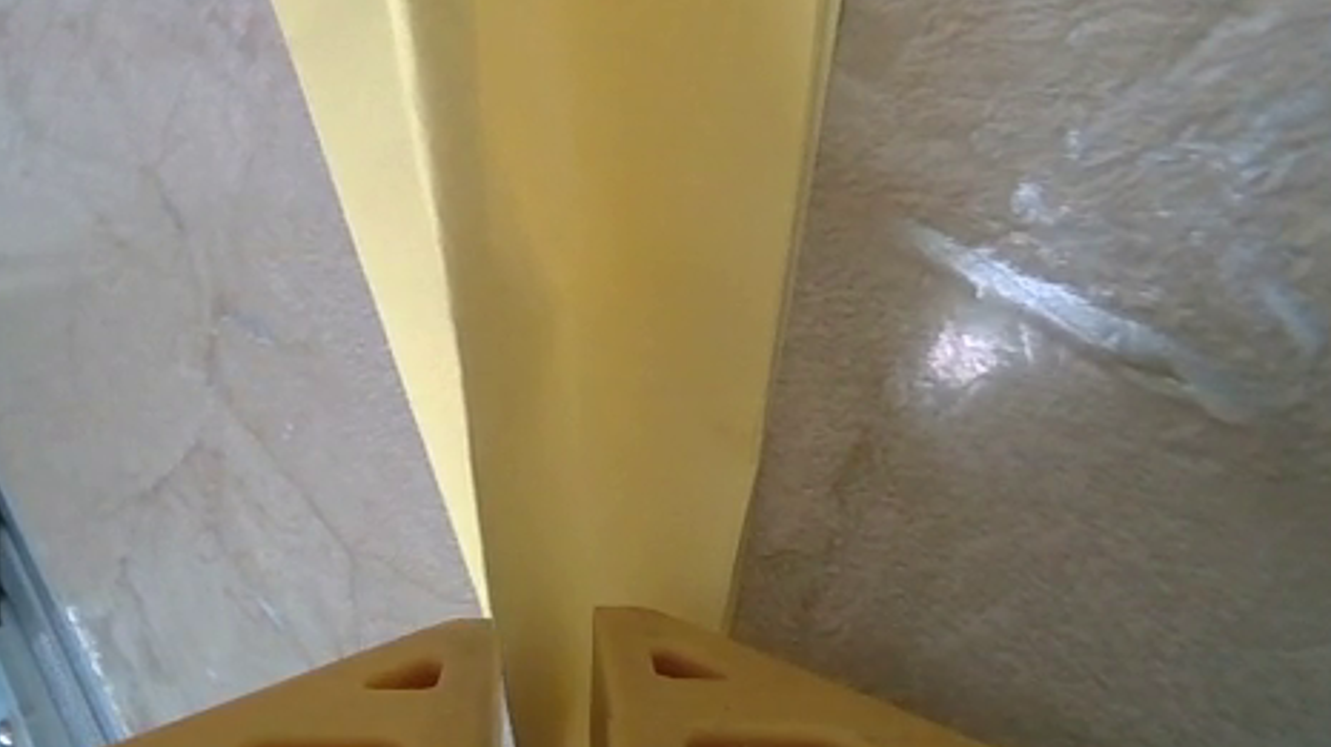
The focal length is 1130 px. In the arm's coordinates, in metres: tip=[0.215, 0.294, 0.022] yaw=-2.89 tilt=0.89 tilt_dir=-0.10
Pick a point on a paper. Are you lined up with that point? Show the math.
Paper: at (608, 150)
Where the gripper would land, going straight down: (551, 662)
Error right in the image: about 0.001 m
Error up in the image: about 0.042 m
Image right, in the arm's axes = (cos(yaw), sin(yaw)) = (cos(-2.89), sin(-2.89)) = (-0.969, -0.249)
Image up, in the arm's axes = (-sin(yaw), cos(yaw)) = (0.249, -0.969)
Move = error right * image right + error up * image up = 0.001 * (-0.969, -0.249) + 0.042 * (0.249, -0.969) = (0.009, -0.041) m
Goal = tip + move = (0.215, 0.294) + (0.009, -0.041) = (0.224, 0.253) m
Distance to move = sqrt(0.009^2 + (-0.041)^2) = 0.042 m
Lined up (within 0.02 m)? 0.042 >= 0.02, so no
